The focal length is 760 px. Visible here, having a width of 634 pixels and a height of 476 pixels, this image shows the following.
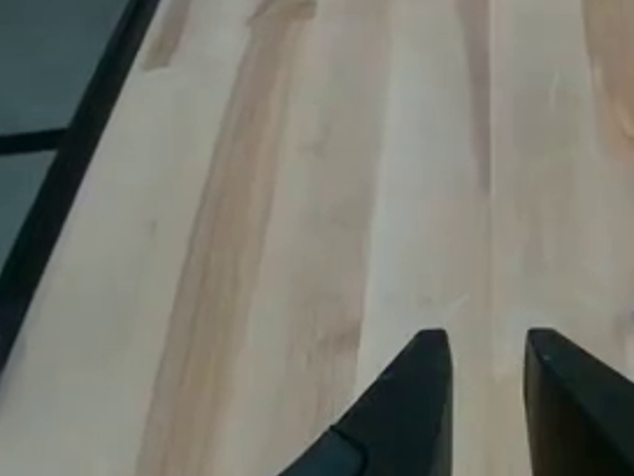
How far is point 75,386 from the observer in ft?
0.949

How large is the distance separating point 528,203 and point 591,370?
20.1cm

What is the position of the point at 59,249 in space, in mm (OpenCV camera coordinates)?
(-107, 5, 337)

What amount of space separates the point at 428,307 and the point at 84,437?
127mm

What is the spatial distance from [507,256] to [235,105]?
0.522 ft

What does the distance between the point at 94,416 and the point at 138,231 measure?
0.276ft

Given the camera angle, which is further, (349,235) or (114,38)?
(114,38)

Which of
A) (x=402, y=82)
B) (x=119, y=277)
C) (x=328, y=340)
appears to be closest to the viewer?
(x=328, y=340)

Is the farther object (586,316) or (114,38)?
(114,38)

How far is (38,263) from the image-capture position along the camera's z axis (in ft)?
1.095

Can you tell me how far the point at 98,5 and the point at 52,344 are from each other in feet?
6.334

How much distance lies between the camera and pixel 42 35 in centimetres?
205.3

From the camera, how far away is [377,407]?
0.260 ft

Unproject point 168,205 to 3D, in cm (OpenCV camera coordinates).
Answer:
(-6.2, -1.4, 33.5)

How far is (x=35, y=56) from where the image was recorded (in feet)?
6.550

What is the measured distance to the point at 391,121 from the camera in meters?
0.328

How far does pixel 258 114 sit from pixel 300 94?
0.85 inches

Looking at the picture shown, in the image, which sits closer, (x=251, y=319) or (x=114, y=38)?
(x=251, y=319)

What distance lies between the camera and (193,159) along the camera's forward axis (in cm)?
35.0

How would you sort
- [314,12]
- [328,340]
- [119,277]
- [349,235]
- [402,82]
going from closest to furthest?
[328,340], [349,235], [119,277], [402,82], [314,12]

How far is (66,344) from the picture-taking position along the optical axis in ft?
0.995

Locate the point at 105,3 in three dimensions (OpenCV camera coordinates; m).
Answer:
(-0.537, -0.606, 2.059)

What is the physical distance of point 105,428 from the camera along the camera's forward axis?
0.274m
